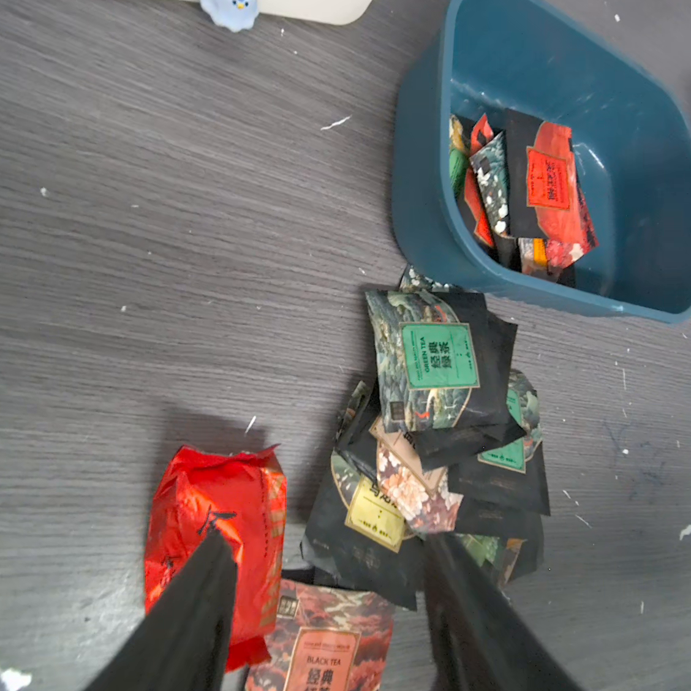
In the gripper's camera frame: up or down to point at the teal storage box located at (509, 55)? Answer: Up
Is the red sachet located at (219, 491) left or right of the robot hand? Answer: Left
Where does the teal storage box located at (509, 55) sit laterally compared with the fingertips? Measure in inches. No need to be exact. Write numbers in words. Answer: Right by five inches
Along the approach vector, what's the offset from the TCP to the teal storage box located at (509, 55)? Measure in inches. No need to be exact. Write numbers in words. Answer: Ten inches
